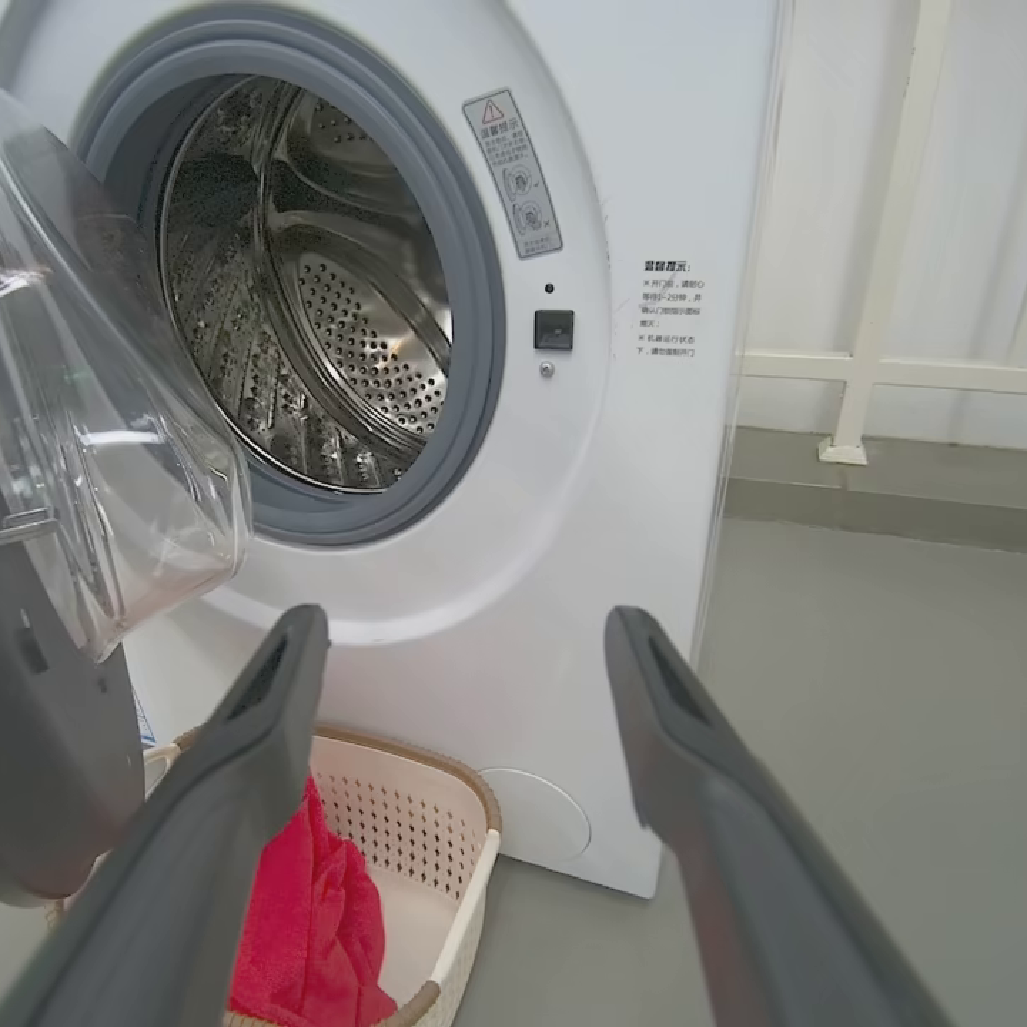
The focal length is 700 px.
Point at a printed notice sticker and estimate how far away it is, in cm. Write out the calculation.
Location: (491, 111)
Opposite edges: (486, 96), (546, 253)
Apparent size = √((546 − 486)² + (253 − 96)²) = 168 px
Real size ≈ 8.1 cm
Depth = focal length × real size ÷ apparent size = 700 × 8.1 ÷ 168 = 33.8 cm
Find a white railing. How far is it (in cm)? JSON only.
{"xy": [865, 368], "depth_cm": 100.8}
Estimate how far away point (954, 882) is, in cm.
53.2
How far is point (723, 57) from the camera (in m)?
0.28
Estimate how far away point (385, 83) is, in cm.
35.7
